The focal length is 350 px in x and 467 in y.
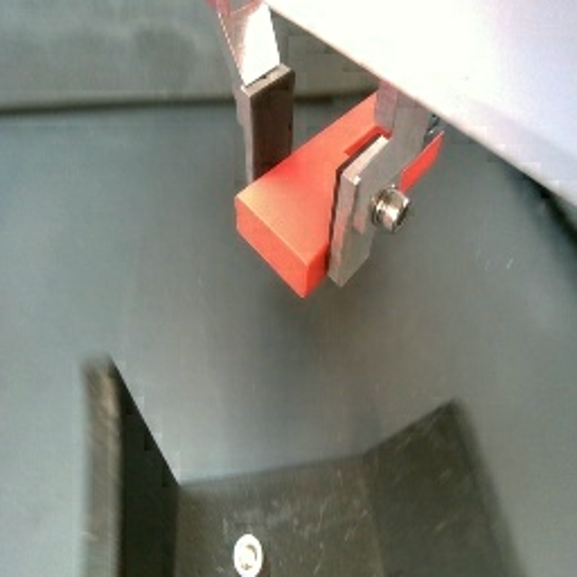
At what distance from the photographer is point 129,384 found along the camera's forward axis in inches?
6.18

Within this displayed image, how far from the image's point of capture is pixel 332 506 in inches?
5.05

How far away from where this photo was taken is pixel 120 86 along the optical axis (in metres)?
0.254

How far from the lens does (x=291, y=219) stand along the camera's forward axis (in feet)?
0.464

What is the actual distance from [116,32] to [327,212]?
0.206 m

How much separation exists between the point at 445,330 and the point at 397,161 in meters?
0.090

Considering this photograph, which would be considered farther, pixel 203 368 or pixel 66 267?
pixel 66 267

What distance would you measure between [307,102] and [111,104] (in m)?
0.146

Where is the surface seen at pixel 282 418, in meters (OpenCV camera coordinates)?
(0.001, 0.041, 0.151)

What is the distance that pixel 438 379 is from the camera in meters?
0.161

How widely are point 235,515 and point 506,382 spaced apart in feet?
0.422

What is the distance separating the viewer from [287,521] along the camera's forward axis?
0.125 metres

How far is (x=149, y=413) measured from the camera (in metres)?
0.151

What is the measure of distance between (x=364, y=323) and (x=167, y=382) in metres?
0.095

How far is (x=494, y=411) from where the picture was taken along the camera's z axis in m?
0.154

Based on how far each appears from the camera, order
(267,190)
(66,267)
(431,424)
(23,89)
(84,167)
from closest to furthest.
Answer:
1. (431,424)
2. (267,190)
3. (66,267)
4. (84,167)
5. (23,89)

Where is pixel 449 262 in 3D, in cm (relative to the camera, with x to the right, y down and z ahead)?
(9.4, -1.2, 19.6)

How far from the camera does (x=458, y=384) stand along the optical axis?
0.160m

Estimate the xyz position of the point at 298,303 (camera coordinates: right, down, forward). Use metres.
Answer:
(0.009, 0.005, 0.181)

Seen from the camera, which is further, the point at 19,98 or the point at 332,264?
the point at 19,98

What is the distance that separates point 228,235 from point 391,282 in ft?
0.302

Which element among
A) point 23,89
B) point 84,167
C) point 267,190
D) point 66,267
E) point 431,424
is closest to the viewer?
point 431,424
